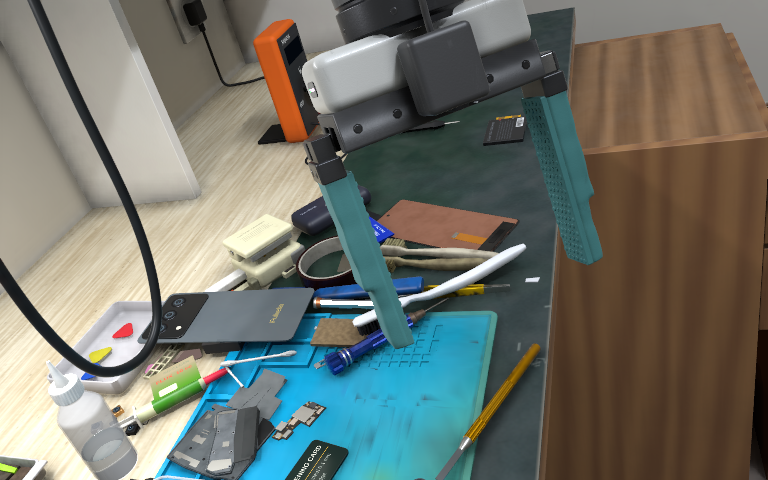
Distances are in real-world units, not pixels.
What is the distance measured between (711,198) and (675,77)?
0.23 metres

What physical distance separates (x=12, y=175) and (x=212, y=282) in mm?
335

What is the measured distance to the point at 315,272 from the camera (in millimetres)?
722

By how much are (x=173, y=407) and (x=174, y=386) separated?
18mm

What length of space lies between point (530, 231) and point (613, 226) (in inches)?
11.97

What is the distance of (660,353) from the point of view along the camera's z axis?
105.1 cm

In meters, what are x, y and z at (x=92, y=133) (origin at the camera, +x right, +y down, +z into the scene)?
(-0.207, -0.076, 0.494)

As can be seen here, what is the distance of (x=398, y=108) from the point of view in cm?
33.6

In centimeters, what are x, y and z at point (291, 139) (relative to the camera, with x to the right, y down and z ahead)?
(-13.5, -14.7, 101.7)

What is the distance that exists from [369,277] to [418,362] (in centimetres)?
23.0

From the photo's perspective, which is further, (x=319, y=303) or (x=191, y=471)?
(x=319, y=303)

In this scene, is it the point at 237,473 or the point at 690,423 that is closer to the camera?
the point at 237,473

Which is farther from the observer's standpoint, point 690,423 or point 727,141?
point 690,423

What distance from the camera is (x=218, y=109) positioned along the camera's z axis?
4.071 ft

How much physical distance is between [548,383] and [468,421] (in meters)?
0.08

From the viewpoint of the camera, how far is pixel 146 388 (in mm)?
630

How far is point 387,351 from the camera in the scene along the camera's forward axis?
1.941 feet

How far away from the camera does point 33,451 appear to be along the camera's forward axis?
59.5 centimetres

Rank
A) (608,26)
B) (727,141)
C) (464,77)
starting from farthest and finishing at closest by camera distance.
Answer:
(608,26)
(727,141)
(464,77)

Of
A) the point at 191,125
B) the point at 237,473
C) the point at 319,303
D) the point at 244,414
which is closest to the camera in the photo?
the point at 237,473

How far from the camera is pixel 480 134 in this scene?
0.90 m

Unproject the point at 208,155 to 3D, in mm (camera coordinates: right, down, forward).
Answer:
(-269, -130, 1068)

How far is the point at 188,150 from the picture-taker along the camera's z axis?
3.630ft
